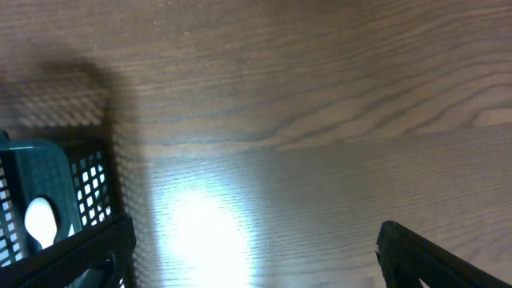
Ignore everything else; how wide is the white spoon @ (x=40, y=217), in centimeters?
3.3 cm
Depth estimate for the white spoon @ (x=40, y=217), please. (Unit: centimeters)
29.3 cm
